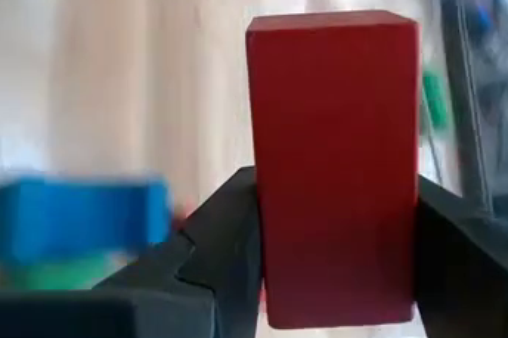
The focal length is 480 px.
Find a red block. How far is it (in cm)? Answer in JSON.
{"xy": [331, 61], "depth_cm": 8.1}
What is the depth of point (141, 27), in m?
0.249
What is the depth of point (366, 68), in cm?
8.1
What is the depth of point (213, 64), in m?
0.281
